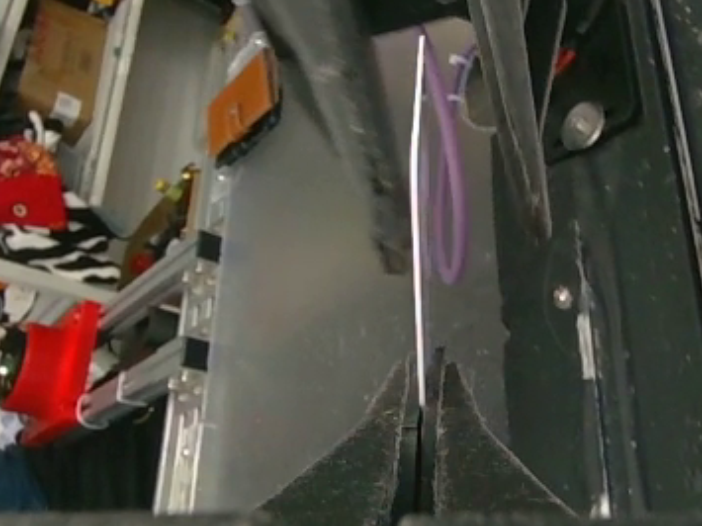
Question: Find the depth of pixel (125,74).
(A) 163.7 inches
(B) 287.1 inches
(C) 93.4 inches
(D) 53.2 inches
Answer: (C)

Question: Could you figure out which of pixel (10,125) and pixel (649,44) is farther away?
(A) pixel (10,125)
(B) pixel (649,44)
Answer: (A)

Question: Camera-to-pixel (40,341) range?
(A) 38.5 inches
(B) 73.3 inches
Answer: (A)

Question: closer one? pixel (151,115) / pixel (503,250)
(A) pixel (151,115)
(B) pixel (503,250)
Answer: (B)

